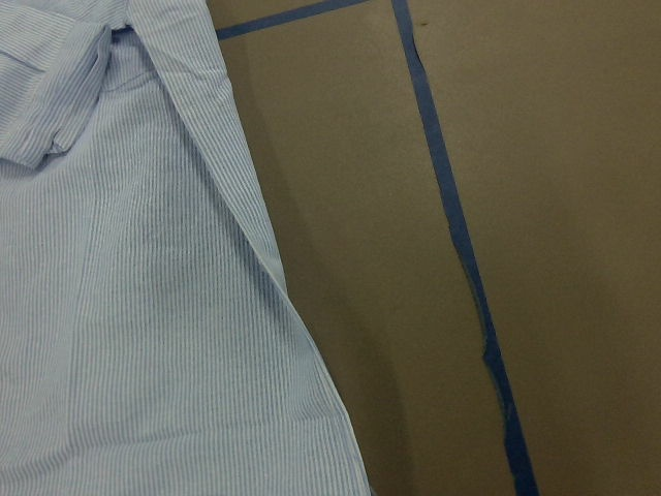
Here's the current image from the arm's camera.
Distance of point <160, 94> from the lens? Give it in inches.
approximately 13.0 in
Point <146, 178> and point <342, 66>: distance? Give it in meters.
approximately 0.149 m
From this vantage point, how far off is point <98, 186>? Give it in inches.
approximately 12.7 in
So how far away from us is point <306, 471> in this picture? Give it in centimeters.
approximately 23.2 cm
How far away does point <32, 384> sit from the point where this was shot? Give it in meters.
approximately 0.279 m
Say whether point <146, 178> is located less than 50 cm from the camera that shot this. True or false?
true
